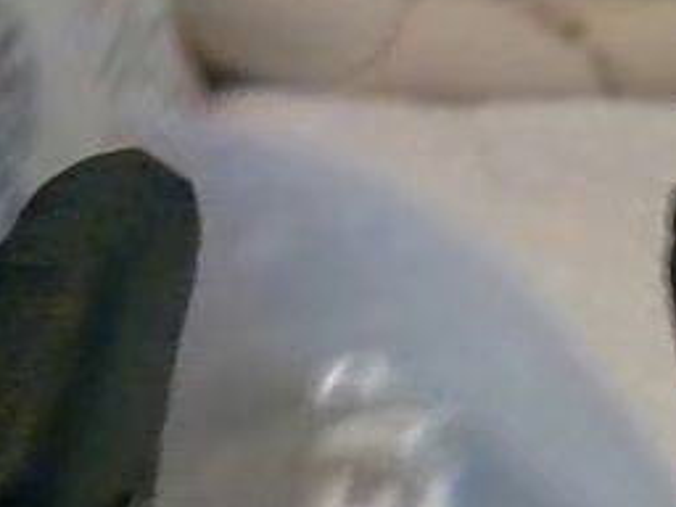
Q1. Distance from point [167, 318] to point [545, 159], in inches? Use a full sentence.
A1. As the crow flies, point [545, 159] to point [167, 318] is 34.6 in.

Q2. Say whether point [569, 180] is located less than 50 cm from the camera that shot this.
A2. no

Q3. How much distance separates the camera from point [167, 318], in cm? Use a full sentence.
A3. The camera is separated from point [167, 318] by 9.8 cm.

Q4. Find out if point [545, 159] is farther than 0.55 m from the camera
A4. yes

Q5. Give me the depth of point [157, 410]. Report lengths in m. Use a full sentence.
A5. Point [157, 410] appears at a camera distance of 0.091 m.

